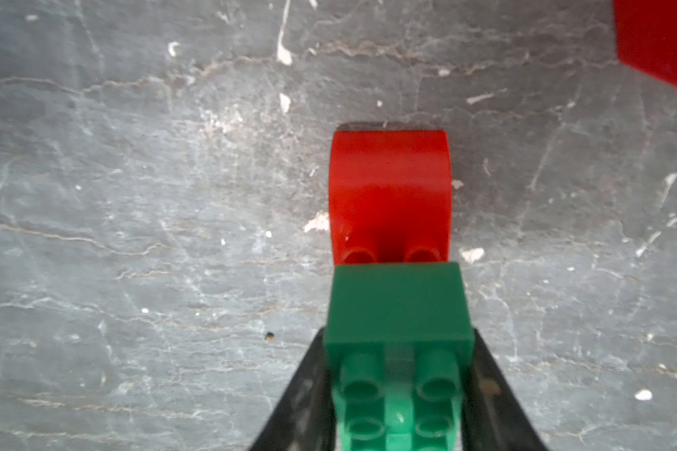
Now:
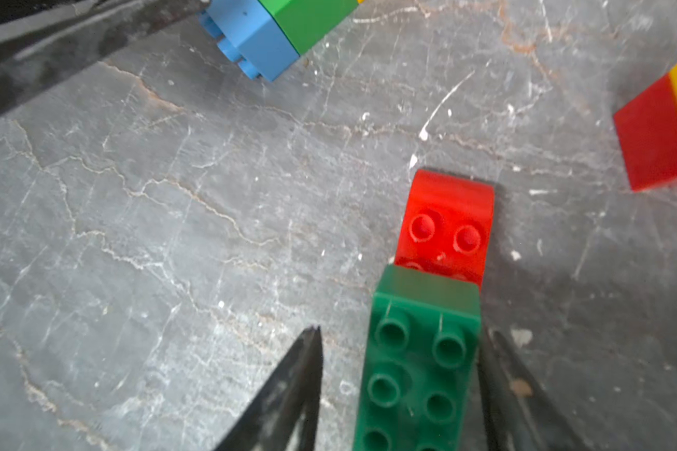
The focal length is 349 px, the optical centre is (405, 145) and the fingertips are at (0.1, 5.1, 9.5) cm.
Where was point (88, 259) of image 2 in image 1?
out of view
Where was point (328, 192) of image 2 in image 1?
[186, 177]
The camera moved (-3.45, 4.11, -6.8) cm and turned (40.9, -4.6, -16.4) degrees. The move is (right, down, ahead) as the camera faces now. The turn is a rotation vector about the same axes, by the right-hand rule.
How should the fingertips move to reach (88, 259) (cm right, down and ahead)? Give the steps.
Same point in image 1: out of view, so can't triangulate
Depth by eye ≈ 15.6 cm
Right of the camera ≈ -14.2 cm
Down from the camera ≈ 4.7 cm
From the fingertips = (right, down, depth) - fingertips = (-14.2, 4.7, 15.6) - (0.1, 5.1, 9.5) = (-14.3, -0.4, 6.1) cm
Between the fingers? no
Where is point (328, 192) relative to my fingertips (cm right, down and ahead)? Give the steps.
Same point in image 1: (186, 177)
Lens distortion: small
Without the rotation = (186, 177) rotated by (-40.9, 4.6, 16.4) degrees = (122, 396)
Disparity in x = 122 - 328 = -206 px
Pixels from centre = 122 - 405 = -283 px
Depth = (focal length · move right - pixels from centre · move ahead) / disparity = (349 · (-3.45) - (-283) · (-6.8)) / (-206) = (-1204.05 - 1924.4) / (-206) = -3128.45 / (-206) = 15.2 cm
Right of the camera = (x - centre x) · depth / focal length = (328 - 405) · 15.2 / 349 = -3.4 cm
Down from the camera = (y - centre y) · depth / focal length = (192 - 145) · 15.2 / 349 = 2.0 cm
From the fingertips = (right, down, depth) - fingertips = (-3.4, 2.0, 15.2) - (0.1, 5.1, 9.5) = (-3.5, -3.1, 5.7) cm
Between the fingers? no
